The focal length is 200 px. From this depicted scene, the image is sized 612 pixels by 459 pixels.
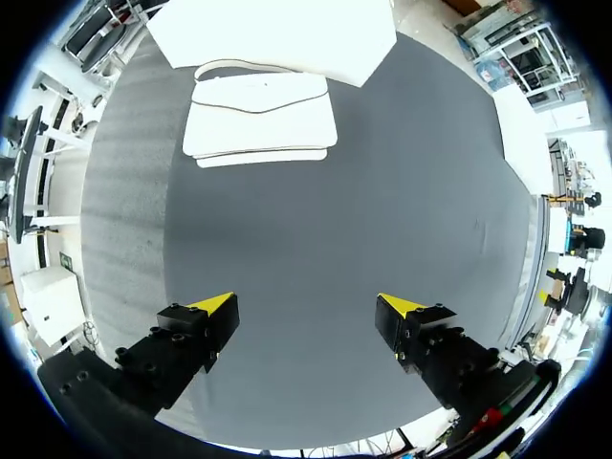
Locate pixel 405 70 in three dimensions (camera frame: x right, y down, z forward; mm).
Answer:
(239, -376, 327)

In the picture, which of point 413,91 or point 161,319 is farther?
point 413,91

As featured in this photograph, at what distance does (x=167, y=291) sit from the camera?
0.276 meters

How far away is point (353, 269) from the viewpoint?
12.76 inches

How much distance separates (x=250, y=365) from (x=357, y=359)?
0.692ft

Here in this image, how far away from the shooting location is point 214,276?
289 millimetres

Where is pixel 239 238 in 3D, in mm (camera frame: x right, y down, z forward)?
(-99, 16, 293)

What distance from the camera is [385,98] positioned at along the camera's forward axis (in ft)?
1.051

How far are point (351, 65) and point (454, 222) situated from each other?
376 mm

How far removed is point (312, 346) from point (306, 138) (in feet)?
1.103

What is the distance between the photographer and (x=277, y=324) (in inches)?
12.16

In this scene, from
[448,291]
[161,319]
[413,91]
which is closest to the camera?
[161,319]

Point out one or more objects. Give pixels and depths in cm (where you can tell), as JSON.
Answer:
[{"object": "white block", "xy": [278, 32]}, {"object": "white bag", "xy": [259, 119], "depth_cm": 22.2}]

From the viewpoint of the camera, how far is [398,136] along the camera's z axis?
32.7 cm

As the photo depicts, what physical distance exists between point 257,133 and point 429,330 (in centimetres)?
24.8

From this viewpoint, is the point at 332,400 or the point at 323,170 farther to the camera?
the point at 332,400

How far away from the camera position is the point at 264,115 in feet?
0.730

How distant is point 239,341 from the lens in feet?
0.984
